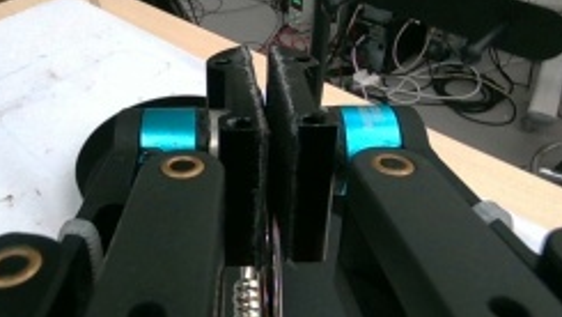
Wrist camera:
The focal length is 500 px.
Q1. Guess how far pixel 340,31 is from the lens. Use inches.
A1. 66.8

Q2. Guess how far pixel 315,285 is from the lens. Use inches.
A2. 13.2

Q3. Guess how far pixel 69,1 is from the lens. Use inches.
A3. 25.1

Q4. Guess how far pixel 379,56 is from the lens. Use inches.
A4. 65.8

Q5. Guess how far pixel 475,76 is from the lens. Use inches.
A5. 67.2

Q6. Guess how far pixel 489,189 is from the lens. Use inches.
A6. 16.9

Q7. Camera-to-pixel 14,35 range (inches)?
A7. 22.1

